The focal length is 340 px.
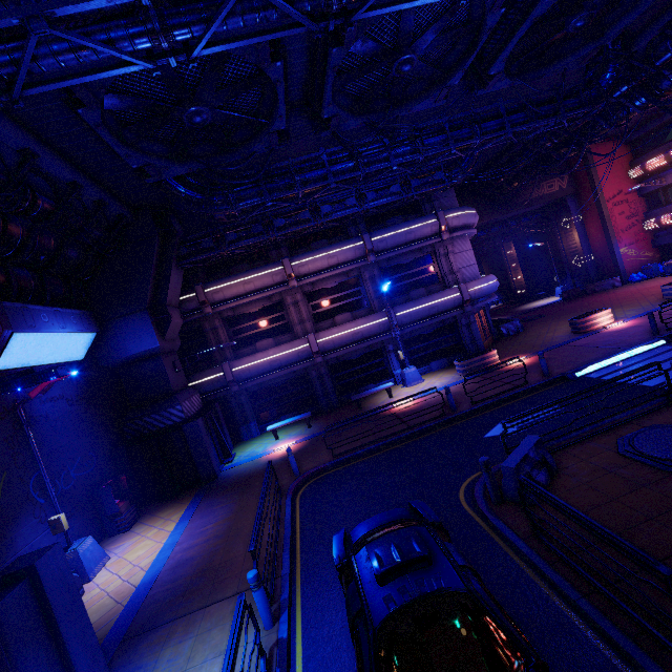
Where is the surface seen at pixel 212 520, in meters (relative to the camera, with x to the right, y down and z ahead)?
(-4.15, 6.20, 11.30)

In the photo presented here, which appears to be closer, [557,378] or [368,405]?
[557,378]

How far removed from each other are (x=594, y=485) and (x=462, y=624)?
535cm

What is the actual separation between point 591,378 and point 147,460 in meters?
18.8

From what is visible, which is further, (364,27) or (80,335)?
(80,335)

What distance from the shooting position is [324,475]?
12.3 metres

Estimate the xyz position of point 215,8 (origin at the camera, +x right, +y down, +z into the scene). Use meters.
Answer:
(-1.64, -4.46, 4.58)

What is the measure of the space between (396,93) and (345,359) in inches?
538

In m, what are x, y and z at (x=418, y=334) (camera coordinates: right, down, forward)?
(5.28, -0.10, 21.53)

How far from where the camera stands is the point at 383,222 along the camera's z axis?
2130cm

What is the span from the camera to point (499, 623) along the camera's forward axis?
12.5 feet

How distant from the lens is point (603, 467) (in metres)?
7.62

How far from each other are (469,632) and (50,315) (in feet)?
49.4

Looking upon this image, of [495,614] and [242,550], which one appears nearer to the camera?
[495,614]

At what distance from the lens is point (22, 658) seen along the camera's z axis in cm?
517

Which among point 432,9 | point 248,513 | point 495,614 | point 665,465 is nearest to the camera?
point 495,614

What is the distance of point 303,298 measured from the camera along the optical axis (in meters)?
20.3

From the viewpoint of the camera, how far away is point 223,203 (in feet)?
40.2

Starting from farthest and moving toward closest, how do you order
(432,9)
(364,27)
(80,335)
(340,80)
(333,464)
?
(80,335), (333,464), (340,80), (432,9), (364,27)

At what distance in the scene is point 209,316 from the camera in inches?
772

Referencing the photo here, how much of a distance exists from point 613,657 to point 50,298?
17894mm

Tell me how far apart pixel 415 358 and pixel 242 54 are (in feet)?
57.7

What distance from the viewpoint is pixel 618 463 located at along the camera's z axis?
7.59m
